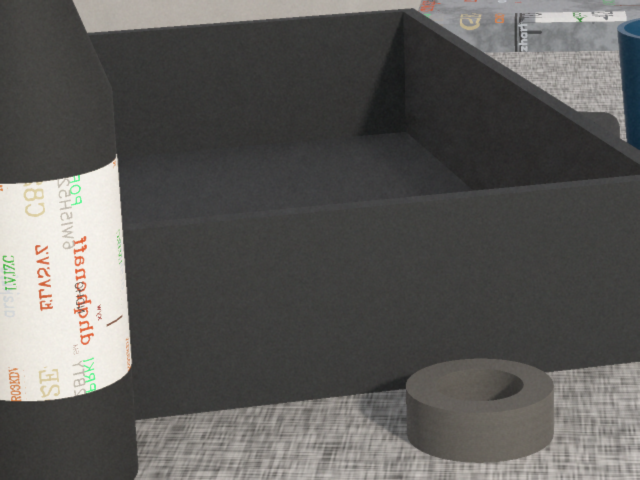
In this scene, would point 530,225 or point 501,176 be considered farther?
point 501,176

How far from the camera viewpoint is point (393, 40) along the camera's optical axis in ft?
3.639

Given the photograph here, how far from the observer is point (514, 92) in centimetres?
91.2

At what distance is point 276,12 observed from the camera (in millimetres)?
3516

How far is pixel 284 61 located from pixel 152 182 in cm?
11.8

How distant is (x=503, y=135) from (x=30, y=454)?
372 mm

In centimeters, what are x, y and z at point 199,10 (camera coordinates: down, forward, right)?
(-42.4, 351.2, -22.3)

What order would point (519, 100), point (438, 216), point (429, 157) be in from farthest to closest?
point (429, 157)
point (519, 100)
point (438, 216)

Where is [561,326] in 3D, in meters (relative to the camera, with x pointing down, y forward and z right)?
(0.034, 0.747, 0.095)

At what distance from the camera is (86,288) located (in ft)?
2.067

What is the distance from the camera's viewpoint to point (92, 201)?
625 millimetres

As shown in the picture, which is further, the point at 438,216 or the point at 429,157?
the point at 429,157

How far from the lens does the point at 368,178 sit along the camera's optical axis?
1029 millimetres

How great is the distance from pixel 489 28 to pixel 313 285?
1390mm

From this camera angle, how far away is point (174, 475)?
2.196 feet

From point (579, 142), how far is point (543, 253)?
106mm

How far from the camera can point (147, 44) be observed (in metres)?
1.078

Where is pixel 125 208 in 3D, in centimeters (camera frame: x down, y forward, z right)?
(-1.6, 99.0, -10.1)

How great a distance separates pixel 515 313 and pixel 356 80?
393mm

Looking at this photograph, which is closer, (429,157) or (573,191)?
(573,191)

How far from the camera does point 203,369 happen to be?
72.0 centimetres

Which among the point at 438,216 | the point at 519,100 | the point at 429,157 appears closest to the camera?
the point at 438,216

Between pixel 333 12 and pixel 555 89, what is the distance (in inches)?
91.00
